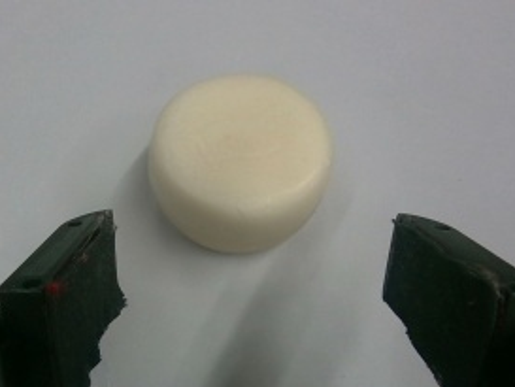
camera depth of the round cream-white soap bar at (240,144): 14.2 cm
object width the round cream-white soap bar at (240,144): 6.2 cm
